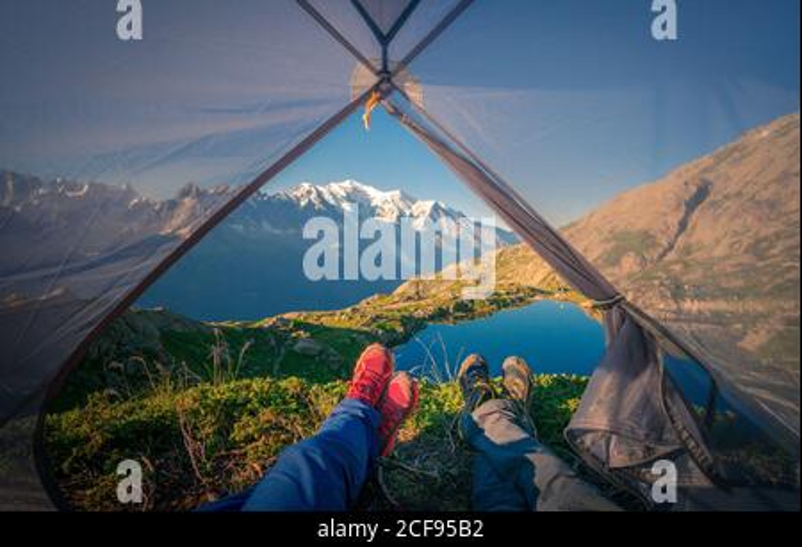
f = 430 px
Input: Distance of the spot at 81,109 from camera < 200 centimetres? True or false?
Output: true
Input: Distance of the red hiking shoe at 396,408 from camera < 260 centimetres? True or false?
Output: true
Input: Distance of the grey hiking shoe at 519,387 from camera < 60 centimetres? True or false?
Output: false
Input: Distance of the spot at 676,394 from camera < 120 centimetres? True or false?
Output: true
